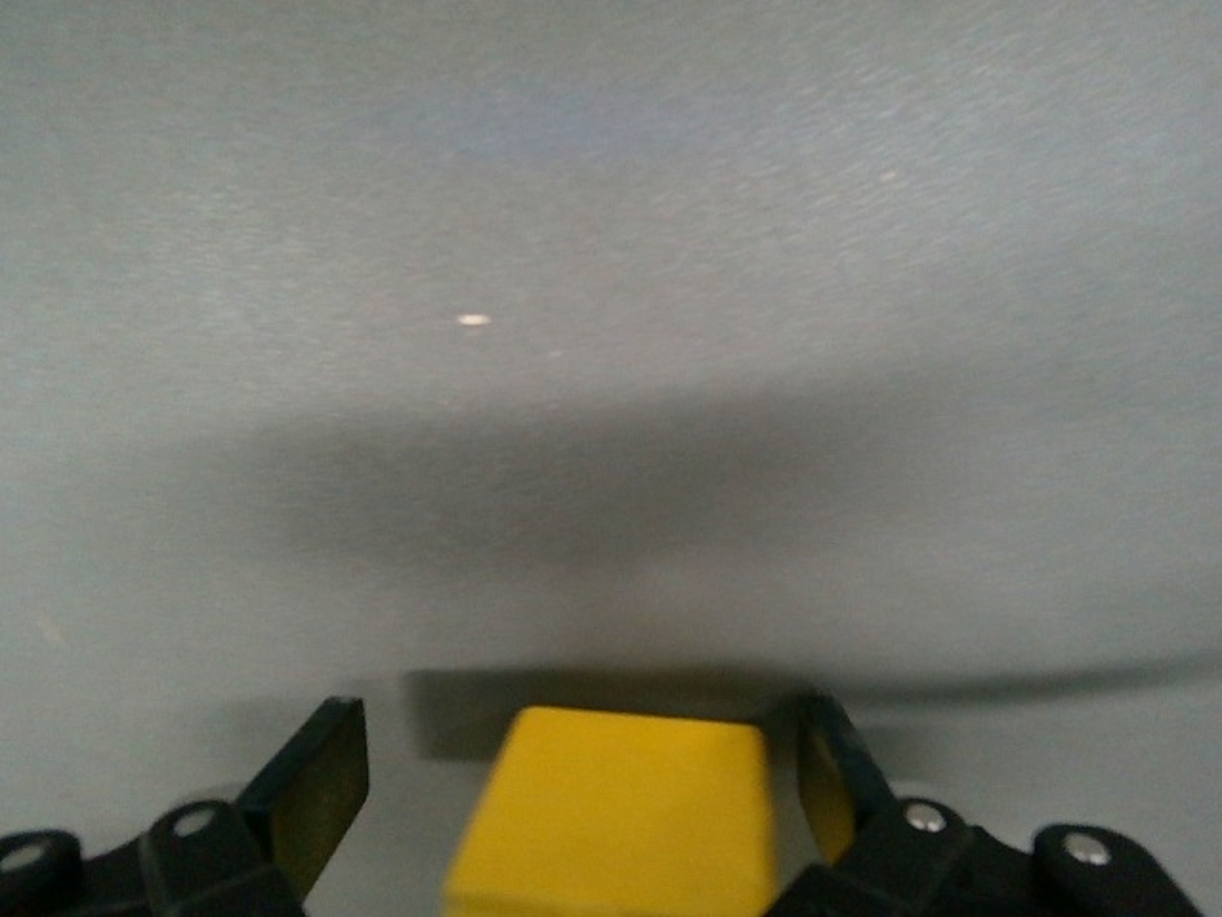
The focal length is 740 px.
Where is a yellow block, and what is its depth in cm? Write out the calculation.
Position in the image: (613, 812)
Opposite edges: (478, 811), (770, 811)
Size in the image = 770 − 478 = 292 px
True size ≈ 4.7 cm
Distance from the camera = focal length × true size ÷ size in the image = 740 × 4.7 ÷ 292 = 11.9 cm
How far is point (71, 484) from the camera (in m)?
0.155
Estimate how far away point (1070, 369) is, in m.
0.125
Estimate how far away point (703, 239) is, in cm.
12.9
